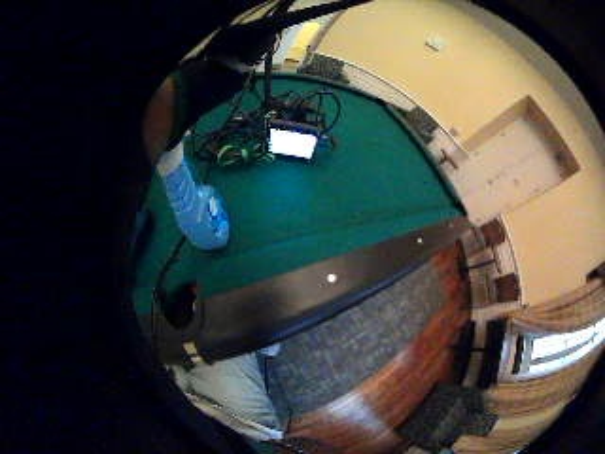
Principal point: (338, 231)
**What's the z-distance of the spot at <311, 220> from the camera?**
Approximately 12 in.

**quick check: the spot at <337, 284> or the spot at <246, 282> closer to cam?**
The spot at <246, 282>.

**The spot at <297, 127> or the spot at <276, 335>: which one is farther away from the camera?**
The spot at <297, 127>.

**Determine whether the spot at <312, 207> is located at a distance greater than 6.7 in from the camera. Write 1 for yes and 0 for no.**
1

